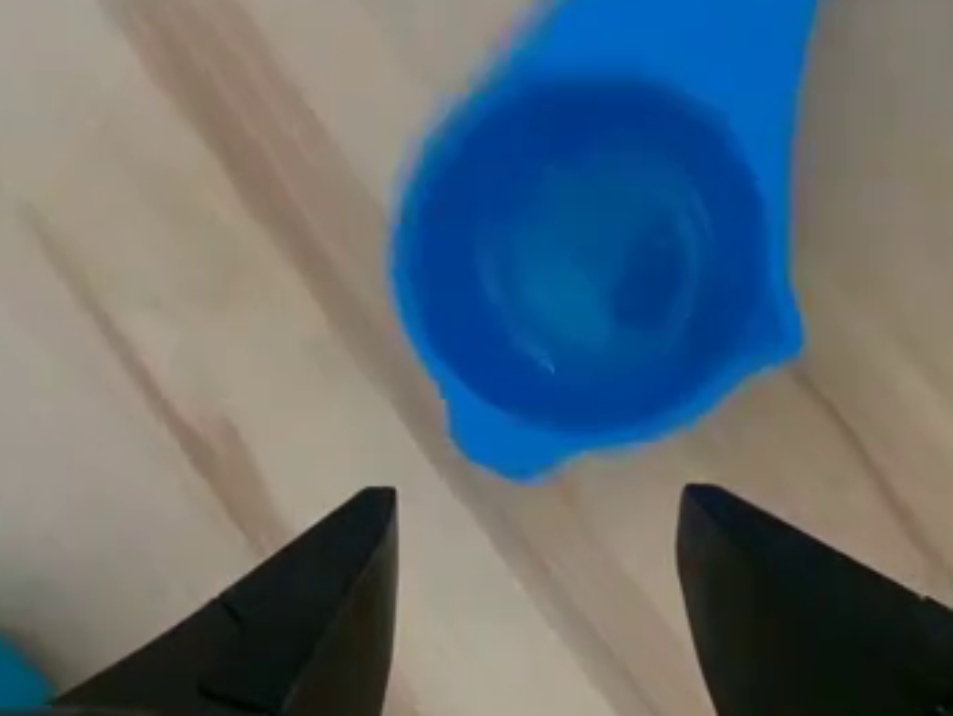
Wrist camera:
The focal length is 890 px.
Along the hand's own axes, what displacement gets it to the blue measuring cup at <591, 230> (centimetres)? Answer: Right by 1.3 centimetres; up by 2.2 centimetres; forward by 7.7 centimetres
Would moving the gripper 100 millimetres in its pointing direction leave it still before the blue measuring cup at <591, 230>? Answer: No
